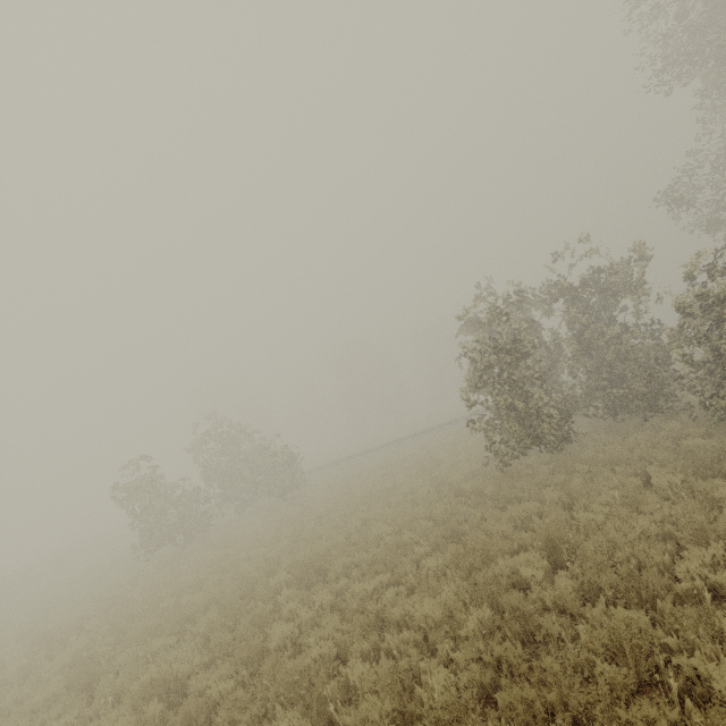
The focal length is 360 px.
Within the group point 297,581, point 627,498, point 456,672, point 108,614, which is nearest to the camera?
point 456,672

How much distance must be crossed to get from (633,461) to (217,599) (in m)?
12.8

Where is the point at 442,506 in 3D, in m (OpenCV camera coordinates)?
(2.51, 4.51, 11.41)

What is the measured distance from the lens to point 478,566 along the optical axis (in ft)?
24.5

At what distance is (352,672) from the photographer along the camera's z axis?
18.6ft

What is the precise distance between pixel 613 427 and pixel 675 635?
404 inches

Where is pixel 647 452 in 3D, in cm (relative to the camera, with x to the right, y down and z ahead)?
(788, 247, 1006)

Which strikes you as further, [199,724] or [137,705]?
[137,705]

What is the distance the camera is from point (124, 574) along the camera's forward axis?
1889 centimetres

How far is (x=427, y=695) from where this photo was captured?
190 inches

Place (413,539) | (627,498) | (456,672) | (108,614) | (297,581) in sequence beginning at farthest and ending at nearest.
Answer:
(108,614) > (413,539) > (297,581) > (627,498) > (456,672)

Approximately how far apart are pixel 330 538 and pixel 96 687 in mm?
7013

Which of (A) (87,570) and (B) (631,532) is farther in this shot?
(A) (87,570)

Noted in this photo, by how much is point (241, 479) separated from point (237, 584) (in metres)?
12.9

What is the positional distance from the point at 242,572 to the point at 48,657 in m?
6.32

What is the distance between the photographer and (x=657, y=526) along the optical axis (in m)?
6.94

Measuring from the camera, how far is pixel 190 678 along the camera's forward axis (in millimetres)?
7551

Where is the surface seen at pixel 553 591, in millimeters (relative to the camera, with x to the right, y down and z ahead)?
(3130, 3766, 5980)

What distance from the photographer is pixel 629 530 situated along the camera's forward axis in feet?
22.0

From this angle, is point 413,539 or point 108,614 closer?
point 413,539

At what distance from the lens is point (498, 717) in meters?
4.48

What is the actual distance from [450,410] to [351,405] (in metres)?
17.5
